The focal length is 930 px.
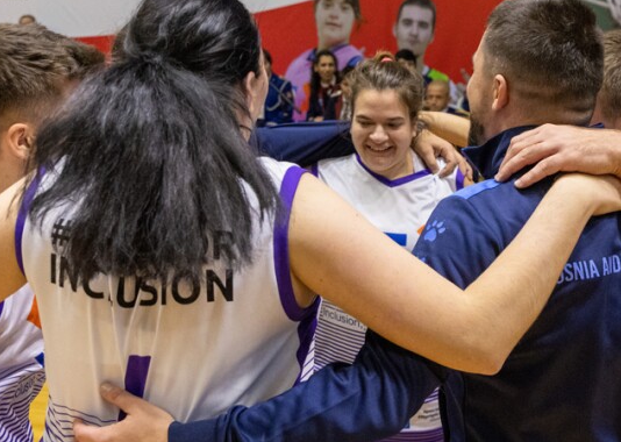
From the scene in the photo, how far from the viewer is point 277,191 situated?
127cm

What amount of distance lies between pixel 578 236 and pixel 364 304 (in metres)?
0.38

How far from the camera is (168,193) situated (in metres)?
1.23

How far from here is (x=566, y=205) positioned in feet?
4.66

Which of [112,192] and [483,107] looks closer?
[112,192]

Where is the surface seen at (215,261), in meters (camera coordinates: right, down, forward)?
(-0.13, 0.05, 1.25)

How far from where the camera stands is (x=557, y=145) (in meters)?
1.48

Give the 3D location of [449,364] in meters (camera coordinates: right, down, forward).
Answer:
(0.19, 0.20, 1.26)

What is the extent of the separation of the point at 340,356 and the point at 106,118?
193 cm

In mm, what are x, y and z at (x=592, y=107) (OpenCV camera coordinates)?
(520, -210, 1697)

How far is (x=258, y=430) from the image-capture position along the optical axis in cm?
130

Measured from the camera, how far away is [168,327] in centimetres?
128

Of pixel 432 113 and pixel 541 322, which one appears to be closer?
pixel 541 322

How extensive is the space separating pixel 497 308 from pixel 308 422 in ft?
1.02

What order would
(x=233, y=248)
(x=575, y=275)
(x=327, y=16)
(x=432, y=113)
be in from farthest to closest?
(x=327, y=16) → (x=432, y=113) → (x=575, y=275) → (x=233, y=248)

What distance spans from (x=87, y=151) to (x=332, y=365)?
47 cm

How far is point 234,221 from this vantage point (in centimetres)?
124

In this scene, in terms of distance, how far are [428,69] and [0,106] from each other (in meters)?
8.74

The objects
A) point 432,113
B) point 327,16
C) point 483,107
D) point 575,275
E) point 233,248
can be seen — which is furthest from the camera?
point 327,16

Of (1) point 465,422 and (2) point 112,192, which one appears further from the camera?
(1) point 465,422

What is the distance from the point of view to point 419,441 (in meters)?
2.98

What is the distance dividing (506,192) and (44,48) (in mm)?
971

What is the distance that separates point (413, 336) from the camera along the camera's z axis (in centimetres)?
125
